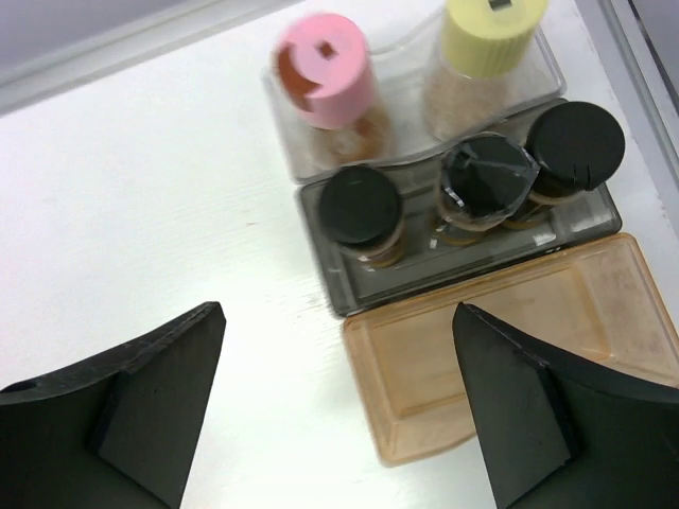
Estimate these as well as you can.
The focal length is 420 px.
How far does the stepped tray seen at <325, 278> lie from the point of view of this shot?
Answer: Roughly 0.232 metres.
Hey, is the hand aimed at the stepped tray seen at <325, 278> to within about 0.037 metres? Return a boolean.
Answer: False
